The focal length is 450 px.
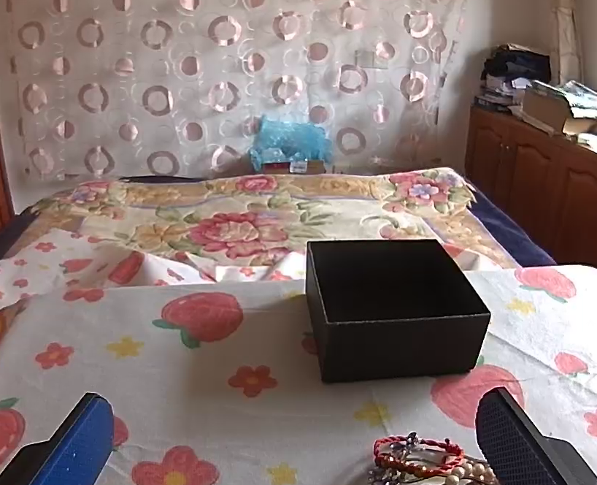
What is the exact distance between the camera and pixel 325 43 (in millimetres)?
2005

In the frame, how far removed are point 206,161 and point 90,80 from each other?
709 mm

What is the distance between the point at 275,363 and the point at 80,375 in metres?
0.158

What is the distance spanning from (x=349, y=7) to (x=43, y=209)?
1.608 m

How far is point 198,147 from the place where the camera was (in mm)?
2118

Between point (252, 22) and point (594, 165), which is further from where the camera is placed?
point (252, 22)

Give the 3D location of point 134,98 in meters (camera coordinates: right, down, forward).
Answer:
(-0.771, -0.687, 1.957)

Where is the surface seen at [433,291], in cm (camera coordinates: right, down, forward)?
(12.6, 4.5, 40.4)

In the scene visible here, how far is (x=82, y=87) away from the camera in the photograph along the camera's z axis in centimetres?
188.1

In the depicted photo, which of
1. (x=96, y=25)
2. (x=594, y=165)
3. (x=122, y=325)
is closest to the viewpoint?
(x=122, y=325)

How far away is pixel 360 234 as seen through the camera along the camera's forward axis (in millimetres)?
1217

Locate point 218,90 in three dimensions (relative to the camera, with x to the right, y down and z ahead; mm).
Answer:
(-375, -720, 2023)

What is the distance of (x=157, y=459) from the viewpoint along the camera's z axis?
0.253 metres

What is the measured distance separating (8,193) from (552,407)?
4.749 ft

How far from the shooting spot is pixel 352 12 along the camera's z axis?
193.8cm

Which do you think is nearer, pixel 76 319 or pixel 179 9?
pixel 76 319

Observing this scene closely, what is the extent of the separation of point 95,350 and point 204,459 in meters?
0.152

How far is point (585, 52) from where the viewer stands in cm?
174.1

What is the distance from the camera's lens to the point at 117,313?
0.395m

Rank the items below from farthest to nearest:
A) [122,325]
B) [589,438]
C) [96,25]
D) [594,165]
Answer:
[96,25] → [594,165] → [122,325] → [589,438]

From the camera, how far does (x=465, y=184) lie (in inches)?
57.69

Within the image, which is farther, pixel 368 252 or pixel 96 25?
pixel 96 25

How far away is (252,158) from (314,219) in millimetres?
901
